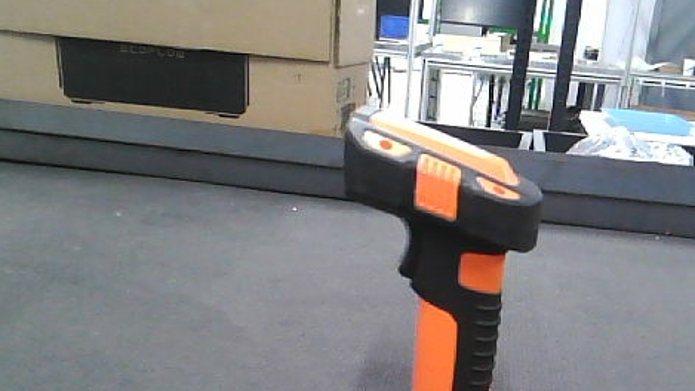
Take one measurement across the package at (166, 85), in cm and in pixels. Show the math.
Actual size ≈ 8.7 cm
Edges: (164, 115), (170, 47)
Apparent size = sqrt((170 - 164)^2 + (115 - 47)^2) = 68 px
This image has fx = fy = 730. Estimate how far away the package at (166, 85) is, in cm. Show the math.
Distance from the camera = focal length * actual size / apparent size = 730 * 8.7 / 68 = 93.4 cm
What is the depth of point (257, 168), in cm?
94.7
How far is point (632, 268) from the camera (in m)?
0.77
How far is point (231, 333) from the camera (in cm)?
55.0
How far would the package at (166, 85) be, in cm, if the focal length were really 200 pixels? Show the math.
Distance from the camera = focal length * actual size / apparent size = 200 * 8.7 / 68 = 25.6 cm
